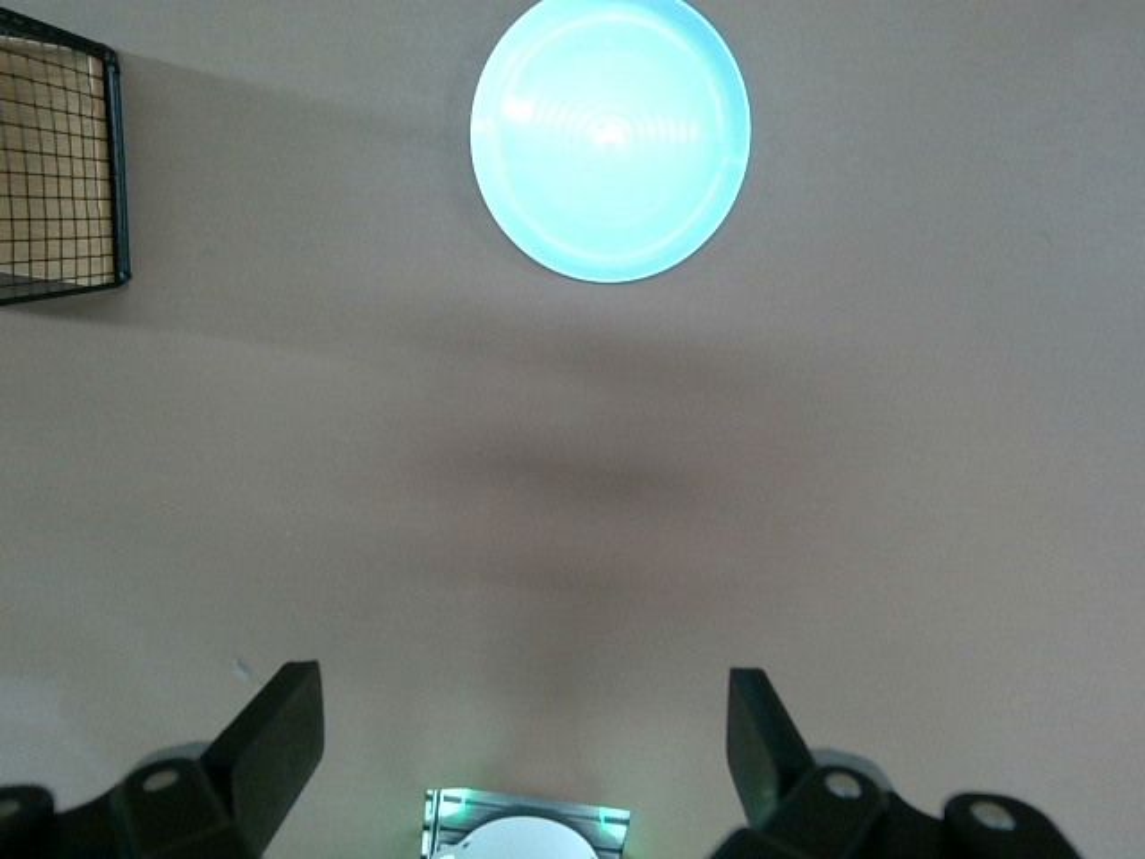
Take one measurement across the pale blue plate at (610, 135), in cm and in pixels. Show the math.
Physical size ≈ 18.8 cm
Edges: (471, 142), (750, 142)
Apparent size = 750 - 471 = 279 px
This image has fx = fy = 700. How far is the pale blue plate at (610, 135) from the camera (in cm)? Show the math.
Distance from the camera = focal length · physical size / apparent size = 700 · 18.8 / 279 = 47.2 cm
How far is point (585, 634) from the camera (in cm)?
59.6
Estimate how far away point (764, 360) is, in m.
0.52
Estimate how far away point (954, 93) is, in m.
0.46
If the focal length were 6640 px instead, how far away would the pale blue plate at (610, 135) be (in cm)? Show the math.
Distance from the camera = focal length · physical size / apparent size = 6640 · 18.8 / 279 = 447.4 cm
